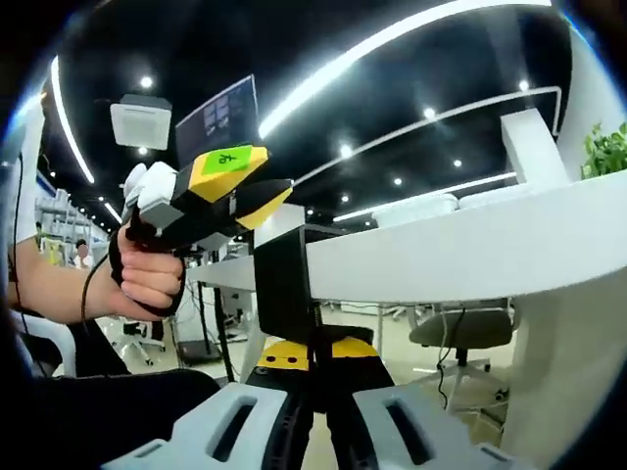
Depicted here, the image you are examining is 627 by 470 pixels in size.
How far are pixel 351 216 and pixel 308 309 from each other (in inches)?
225.95

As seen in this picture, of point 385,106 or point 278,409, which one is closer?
point 278,409

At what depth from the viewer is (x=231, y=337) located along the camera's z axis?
189.6 cm

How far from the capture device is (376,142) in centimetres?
312.4

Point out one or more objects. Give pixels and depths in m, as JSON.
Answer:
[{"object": "black C-shaped fixture", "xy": [283, 294], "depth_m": 0.104}, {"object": "white desk", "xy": [460, 256], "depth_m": 0.052}]

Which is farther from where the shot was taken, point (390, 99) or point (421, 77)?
point (390, 99)

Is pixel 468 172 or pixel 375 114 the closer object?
pixel 375 114

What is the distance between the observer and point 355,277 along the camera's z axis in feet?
0.26

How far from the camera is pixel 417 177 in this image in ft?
13.85

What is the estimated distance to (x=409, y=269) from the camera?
0.06 m

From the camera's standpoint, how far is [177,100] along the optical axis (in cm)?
183.3

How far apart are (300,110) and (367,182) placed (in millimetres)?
2450

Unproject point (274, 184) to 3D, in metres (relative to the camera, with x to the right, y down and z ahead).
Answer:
(-0.033, -0.035, 0.134)

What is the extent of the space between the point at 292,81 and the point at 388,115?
59.80 inches

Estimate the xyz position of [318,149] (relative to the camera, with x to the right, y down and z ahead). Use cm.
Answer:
(-8.2, -159.6, 356.6)

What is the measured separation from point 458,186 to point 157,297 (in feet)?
17.78

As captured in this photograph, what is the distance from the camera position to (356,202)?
5.46 meters

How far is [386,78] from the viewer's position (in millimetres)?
2024
